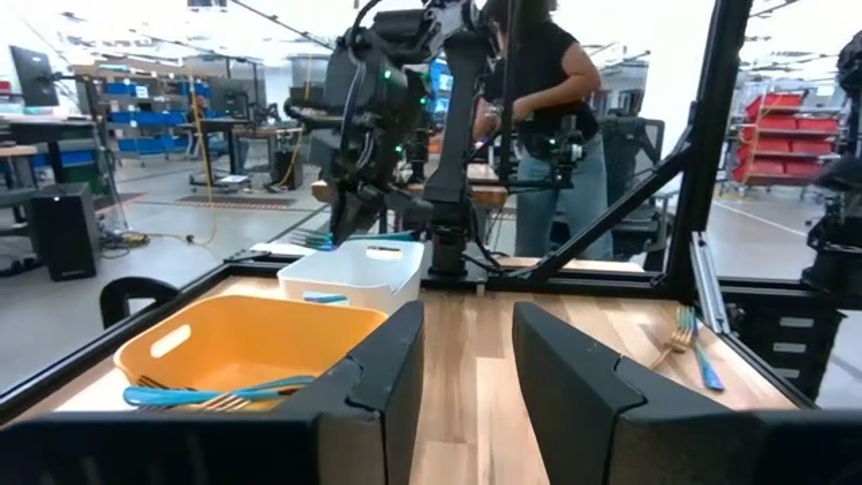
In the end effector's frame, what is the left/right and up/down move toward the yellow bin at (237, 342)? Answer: Left by 21.9 cm; down by 19.8 cm
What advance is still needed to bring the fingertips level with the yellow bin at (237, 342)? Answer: 30.1 cm
